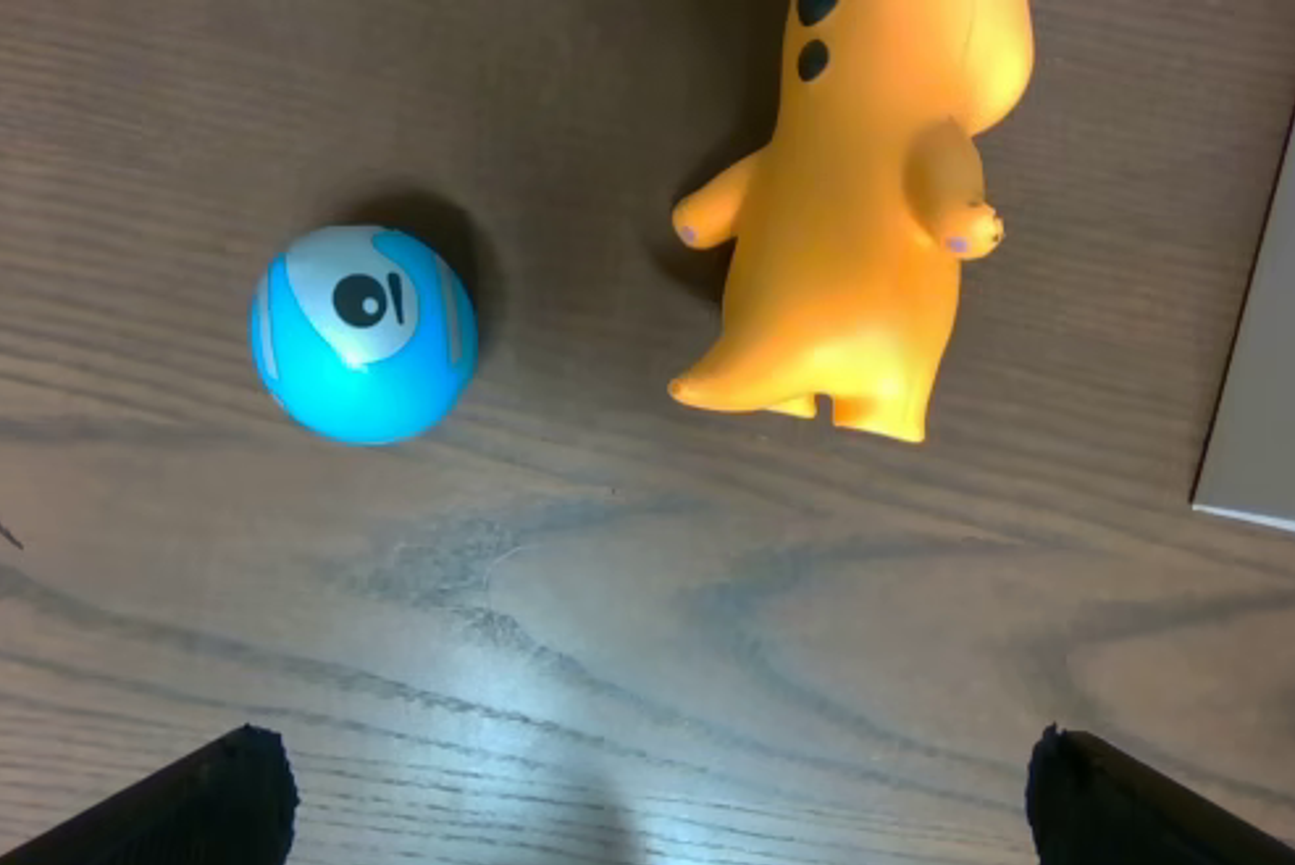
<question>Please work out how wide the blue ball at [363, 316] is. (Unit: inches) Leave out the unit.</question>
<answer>2.2</answer>
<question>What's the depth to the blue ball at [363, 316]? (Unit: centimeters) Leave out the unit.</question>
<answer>20.7</answer>
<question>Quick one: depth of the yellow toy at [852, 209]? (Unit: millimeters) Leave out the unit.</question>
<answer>209</answer>
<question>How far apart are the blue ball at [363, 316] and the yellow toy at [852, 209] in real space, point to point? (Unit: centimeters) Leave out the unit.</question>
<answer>12.2</answer>
